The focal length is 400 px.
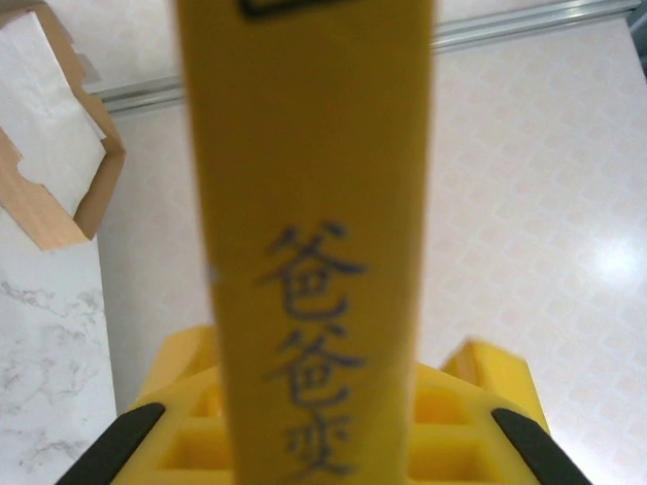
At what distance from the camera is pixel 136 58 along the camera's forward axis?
0.604 meters

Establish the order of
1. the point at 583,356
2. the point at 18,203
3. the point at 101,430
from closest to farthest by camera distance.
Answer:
the point at 18,203 → the point at 101,430 → the point at 583,356

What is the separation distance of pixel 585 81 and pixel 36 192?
32.17 inches

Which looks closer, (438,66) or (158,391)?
(158,391)

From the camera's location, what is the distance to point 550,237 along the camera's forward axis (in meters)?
0.633

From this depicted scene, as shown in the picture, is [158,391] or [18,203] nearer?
[158,391]

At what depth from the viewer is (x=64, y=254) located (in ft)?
1.684

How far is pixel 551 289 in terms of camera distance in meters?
0.621

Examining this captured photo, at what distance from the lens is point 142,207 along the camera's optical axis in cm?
65.9

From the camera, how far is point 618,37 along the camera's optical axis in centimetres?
68.7

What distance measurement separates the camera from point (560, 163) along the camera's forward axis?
65.2cm

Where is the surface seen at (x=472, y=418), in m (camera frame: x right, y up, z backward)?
(0.023, -0.027, -0.061)

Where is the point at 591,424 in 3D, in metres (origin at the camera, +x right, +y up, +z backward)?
(0.397, -0.270, -0.592)

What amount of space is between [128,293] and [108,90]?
33.9cm

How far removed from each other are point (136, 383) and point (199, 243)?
0.763 feet

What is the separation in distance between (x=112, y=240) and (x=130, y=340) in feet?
0.533

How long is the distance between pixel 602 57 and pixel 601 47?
0.017 metres

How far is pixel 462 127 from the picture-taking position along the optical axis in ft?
2.170

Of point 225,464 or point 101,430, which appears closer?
point 225,464

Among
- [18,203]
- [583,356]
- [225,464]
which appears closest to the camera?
[225,464]

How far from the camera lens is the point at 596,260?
0.628 metres

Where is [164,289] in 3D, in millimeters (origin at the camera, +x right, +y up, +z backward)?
(-251, -75, -636)

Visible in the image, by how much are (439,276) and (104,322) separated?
0.498 meters
